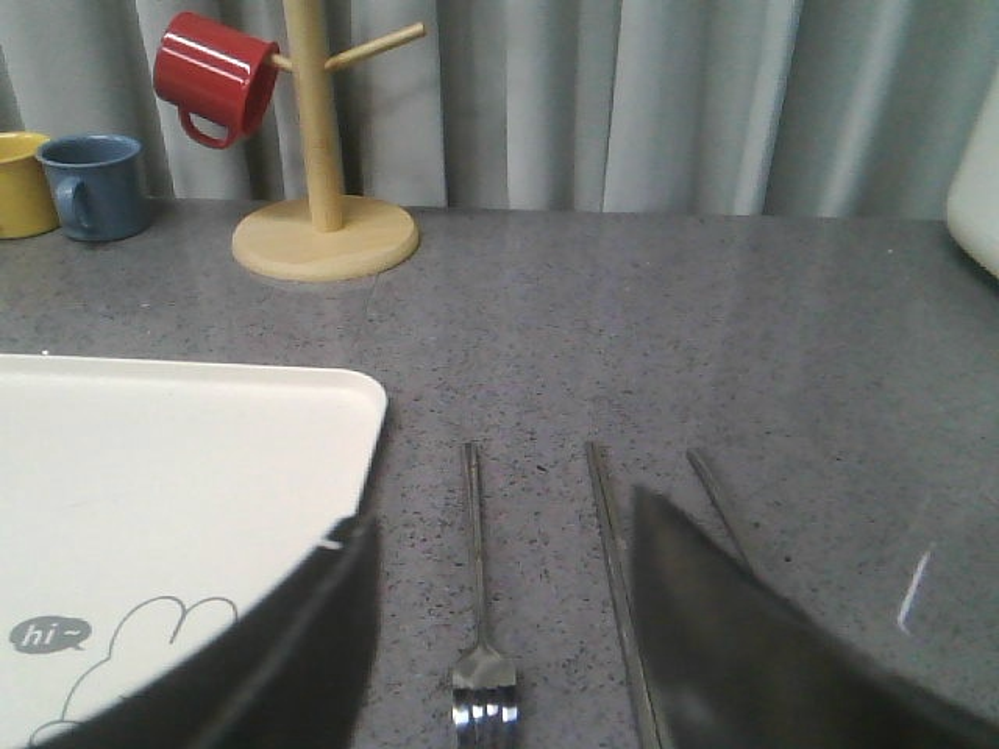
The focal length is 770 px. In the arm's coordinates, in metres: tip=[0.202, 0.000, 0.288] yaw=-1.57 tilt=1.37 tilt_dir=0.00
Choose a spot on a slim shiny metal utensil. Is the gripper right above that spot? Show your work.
Slim shiny metal utensil: pixel (647, 724)
Where the gripper would land: below the image
Offset right in the image ≈ 0.046 m
Offset up in the image ≈ 0.089 m
Image right, in the arm's axes = (cos(yaw), sin(yaw)) = (cos(-1.57), sin(-1.57)) = (0.001, -1.000)
Image up, in the arm's axes = (-sin(yaw), cos(yaw)) = (1.000, 0.001)
Move = offset right × image right + offset up × image up = 0.046 × (0.001, -1.000) + 0.089 × (1.000, 0.001) = (0.089, -0.046) m
Goal = tip + move = (0.202, 0.000) + (0.089, -0.046) = (0.291, -0.046) m
Distance to move = √(0.089² + (-0.046)²) = 0.100 m
Lined up (within 0.02 m)? 0.100 ≥ 0.02, so no
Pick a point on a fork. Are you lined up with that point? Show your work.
Fork: pixel (484, 674)
Where the gripper would land: below the image
Offset right in the image ≈ -0.014 m
Offset up in the image ≈ 0.106 m
Image right, in the arm's axes = (cos(yaw), sin(yaw)) = (cos(-1.57), sin(-1.57)) = (0.001, -1.000)
Image up, in the arm's axes = (-sin(yaw), cos(yaw)) = (1.000, 0.001)
Move = offset right × image right + offset up × image up = -0.014 × (0.001, -1.000) + 0.106 × (1.000, 0.001) = (0.106, 0.014) m
Goal = tip + move = (0.202, 0.000) + (0.106, 0.014) = (0.308, 0.014) m
Distance to move = √(0.106² + 0.014²) = 0.107 m
Lined up (within 0.02 m)? 0.107 ≥ 0.02, so no
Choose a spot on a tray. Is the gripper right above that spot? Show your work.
Tray: pixel (167, 487)
Where the gripper would land: below the image
Offset right in the image ≈ -0.172 m
Offset up in the image ≈ 0.209 m
Image right, in the arm's axes = (cos(yaw), sin(yaw)) = (cos(-1.57), sin(-1.57)) = (0.001, -1.000)
Image up, in the arm's axes = (-sin(yaw), cos(yaw)) = (1.000, 0.001)
Move = offset right × image right + offset up × image up = -0.172 × (0.001, -1.000) + 0.209 × (1.000, 0.001) = (0.209, 0.172) m
Goal = tip + move = (0.202, 0.000) + (0.209, 0.172) = (0.411, 0.172) m
Distance to move = √(0.209² + 0.172²) = 0.271 m
Lined up (within 0.02 m)? 0.271 ≥ 0.02, so no
